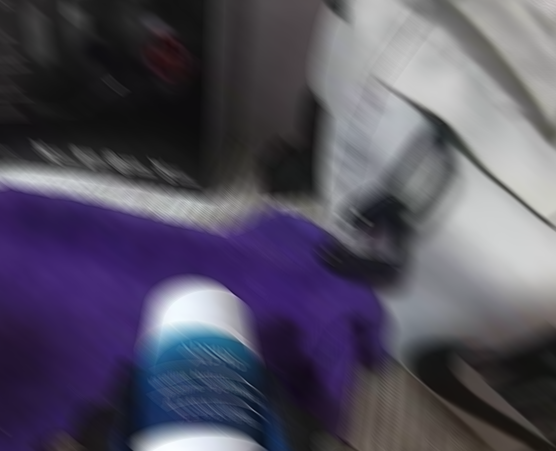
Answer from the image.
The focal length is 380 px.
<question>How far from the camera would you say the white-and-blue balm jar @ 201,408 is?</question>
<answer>82 millimeters.</answer>
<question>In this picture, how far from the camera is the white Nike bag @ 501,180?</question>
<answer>115 millimeters.</answer>
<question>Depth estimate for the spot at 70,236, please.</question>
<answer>184 millimeters.</answer>
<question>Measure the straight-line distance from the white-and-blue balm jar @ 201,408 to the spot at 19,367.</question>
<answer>121 millimeters.</answer>
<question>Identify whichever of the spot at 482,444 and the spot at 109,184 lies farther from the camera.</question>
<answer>The spot at 109,184.</answer>
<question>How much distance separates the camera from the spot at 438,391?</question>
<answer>156 millimeters.</answer>
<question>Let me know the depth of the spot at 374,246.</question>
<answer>143 millimeters.</answer>
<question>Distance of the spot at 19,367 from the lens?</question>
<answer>139 millimeters.</answer>
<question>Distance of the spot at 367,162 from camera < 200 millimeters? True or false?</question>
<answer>True.</answer>
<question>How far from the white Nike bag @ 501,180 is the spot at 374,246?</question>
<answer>55 millimeters.</answer>
